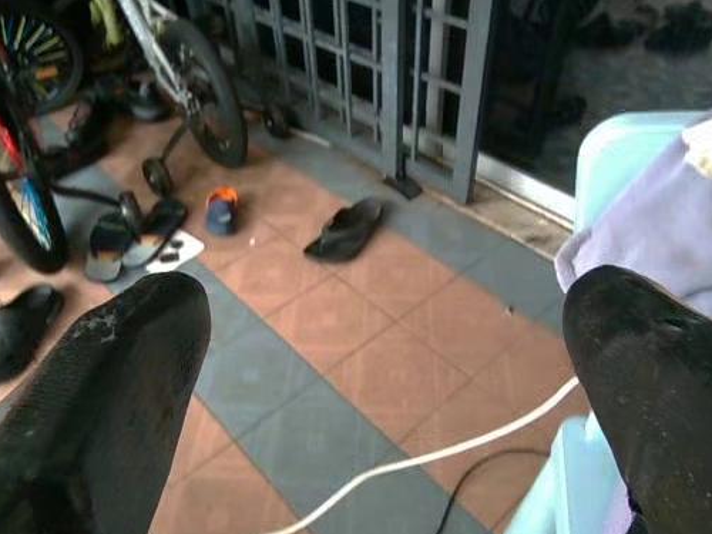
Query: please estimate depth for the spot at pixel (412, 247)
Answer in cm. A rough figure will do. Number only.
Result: 125
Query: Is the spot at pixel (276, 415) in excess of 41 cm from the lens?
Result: yes
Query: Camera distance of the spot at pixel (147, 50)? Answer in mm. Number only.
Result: 1506
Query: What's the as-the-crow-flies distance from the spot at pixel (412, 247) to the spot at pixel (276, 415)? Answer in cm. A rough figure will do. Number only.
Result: 47
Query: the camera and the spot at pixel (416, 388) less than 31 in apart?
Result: no
